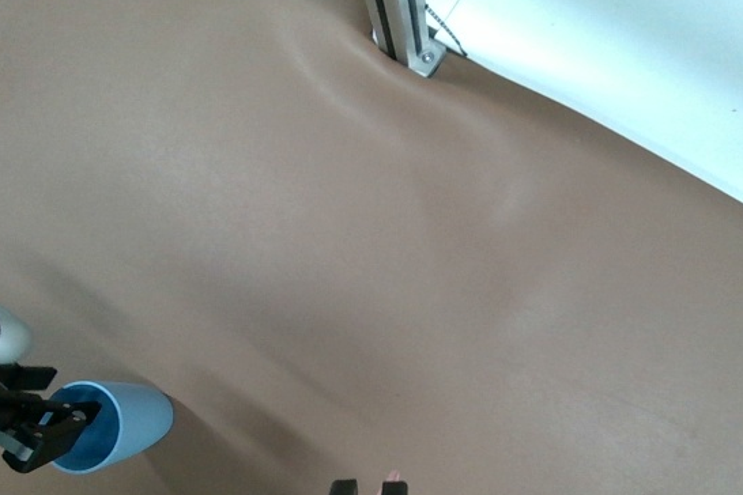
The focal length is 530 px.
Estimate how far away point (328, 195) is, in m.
0.54
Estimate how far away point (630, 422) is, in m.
0.49
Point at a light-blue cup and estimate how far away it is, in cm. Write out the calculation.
Location: (136, 415)
Opposite edges: (110, 382), (114, 462)
Size in the image = √((114 - 110)² + (462 - 382)²) = 80 px
Actual size ≈ 6.8 cm
Distance from the camera = focal length × actual size / size in the image = 530 × 6.8 / 80 = 45.0 cm
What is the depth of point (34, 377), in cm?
43.2
